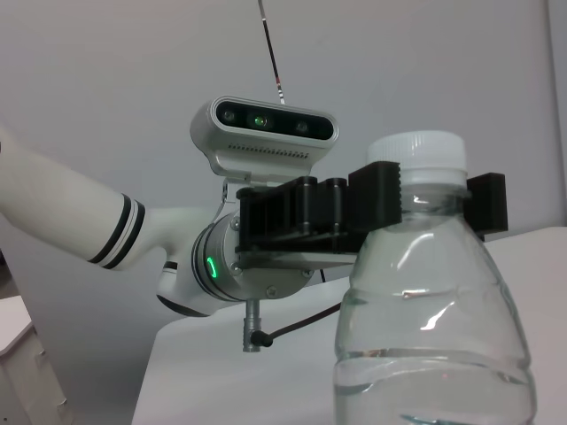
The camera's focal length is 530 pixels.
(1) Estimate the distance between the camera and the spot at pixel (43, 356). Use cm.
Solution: Approx. 148.6 centimeters
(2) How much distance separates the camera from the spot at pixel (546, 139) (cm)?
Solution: Approx. 73.6 centimeters
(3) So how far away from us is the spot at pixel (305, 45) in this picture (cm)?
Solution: Approx. 68.1 centimeters
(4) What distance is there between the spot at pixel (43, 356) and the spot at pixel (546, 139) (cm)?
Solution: Approx. 136.0 centimeters
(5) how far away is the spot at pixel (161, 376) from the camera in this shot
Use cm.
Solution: Approx. 62.1 centimeters
